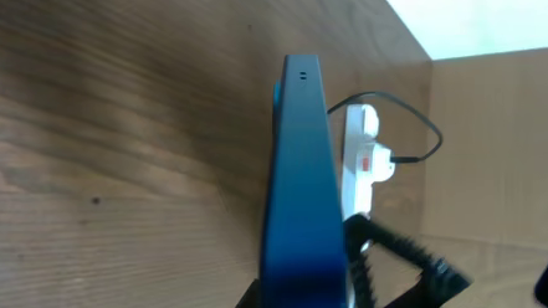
Tell me how far into the scene the point at 260,194 sits, measured from the camera. ~408 millimetres
Tell me how far into the scene the point at 493,11 sits, measured from the camera. ~692 millimetres
Tell me how far into the scene the point at 51,303 sits, measured from the camera. ~243 millimetres
Tell me how far into the scene the point at 373,189 sits, measured from the camera. ~658 millimetres
Tell me how far into the scene the point at 97,262 sits, measured from the camera. ~266 millimetres
Tell me how far into the scene the point at 85,239 sits, measured from the camera. ~259 millimetres
The point at 82,158 is how far from the camera? ~256 millimetres
